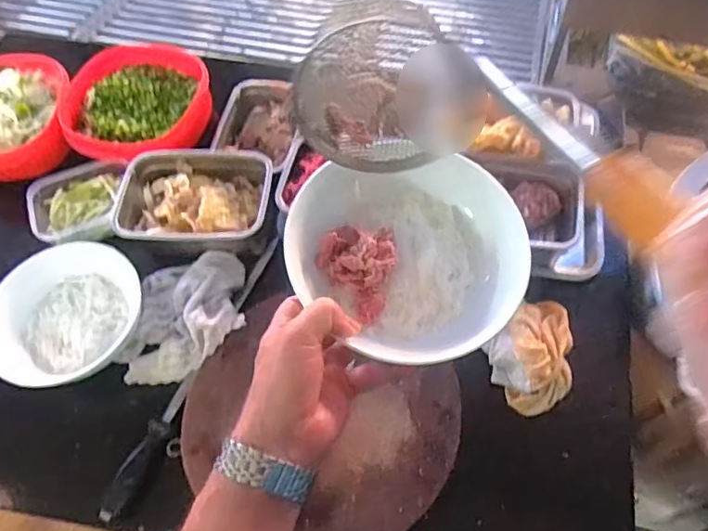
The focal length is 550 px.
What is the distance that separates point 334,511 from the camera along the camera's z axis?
2.097 ft

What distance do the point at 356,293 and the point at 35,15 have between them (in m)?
2.148

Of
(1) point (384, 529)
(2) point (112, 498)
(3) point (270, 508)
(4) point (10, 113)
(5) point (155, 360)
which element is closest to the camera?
(3) point (270, 508)

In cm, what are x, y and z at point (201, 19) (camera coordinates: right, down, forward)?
(-55.5, -90.6, 208.9)

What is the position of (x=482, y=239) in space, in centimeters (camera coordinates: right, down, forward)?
(11.5, -2.4, 48.4)

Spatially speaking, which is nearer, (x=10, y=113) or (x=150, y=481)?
(x=150, y=481)

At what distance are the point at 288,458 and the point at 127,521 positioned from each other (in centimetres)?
42.5

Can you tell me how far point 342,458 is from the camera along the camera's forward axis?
661mm

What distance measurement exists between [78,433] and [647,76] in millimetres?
1840

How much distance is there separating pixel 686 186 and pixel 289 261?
596 mm

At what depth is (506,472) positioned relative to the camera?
2.226 feet

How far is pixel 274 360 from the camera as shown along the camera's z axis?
380mm

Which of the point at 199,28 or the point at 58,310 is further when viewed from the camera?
the point at 199,28

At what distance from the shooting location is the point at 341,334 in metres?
0.403

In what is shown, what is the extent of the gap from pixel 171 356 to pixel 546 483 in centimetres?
50.6

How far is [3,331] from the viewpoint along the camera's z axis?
74.3 centimetres

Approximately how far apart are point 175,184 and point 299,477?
1.824 feet

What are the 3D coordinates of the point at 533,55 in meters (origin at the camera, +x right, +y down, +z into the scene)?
(0.627, -0.734, 1.868)

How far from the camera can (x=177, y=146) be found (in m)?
0.876

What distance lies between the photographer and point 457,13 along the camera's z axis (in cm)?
205.5

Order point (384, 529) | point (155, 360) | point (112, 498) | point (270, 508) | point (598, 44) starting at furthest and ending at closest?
point (598, 44)
point (155, 360)
point (112, 498)
point (384, 529)
point (270, 508)

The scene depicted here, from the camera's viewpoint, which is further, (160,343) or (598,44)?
(598,44)

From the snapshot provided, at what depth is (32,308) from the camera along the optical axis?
77.7cm
